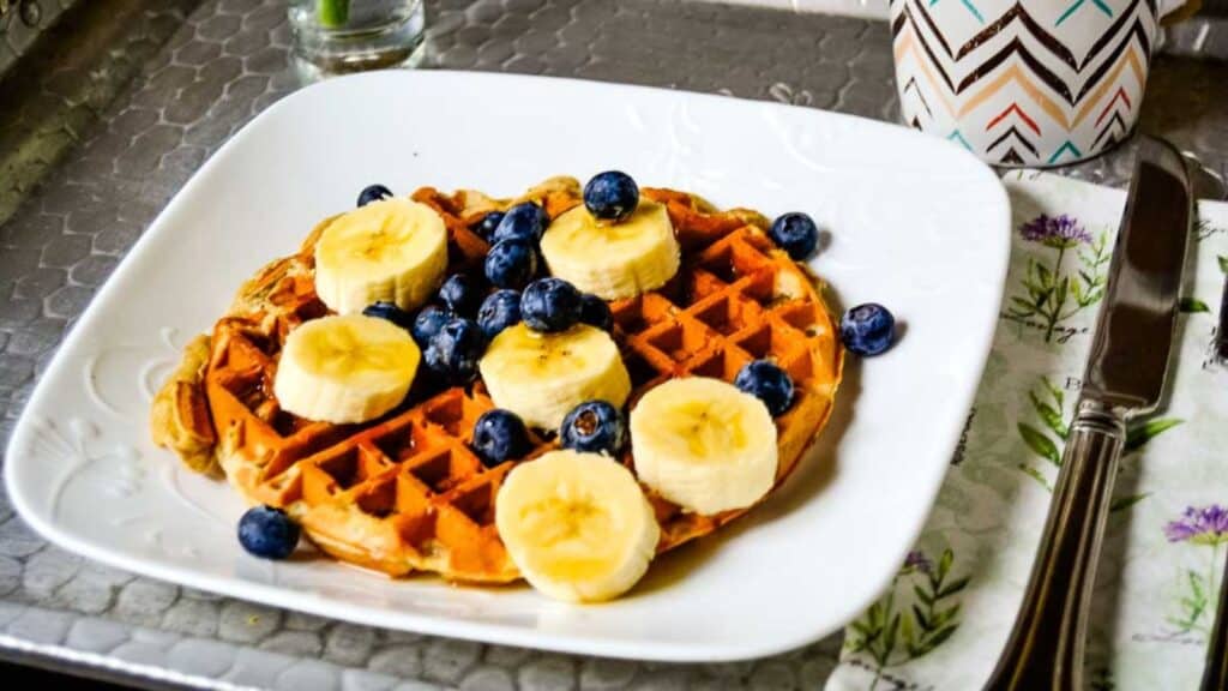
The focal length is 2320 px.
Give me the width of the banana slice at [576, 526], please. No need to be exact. 3 cm
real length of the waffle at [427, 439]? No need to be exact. 16 cm
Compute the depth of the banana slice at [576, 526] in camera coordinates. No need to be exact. 49 cm
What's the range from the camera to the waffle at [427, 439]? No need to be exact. 53 cm
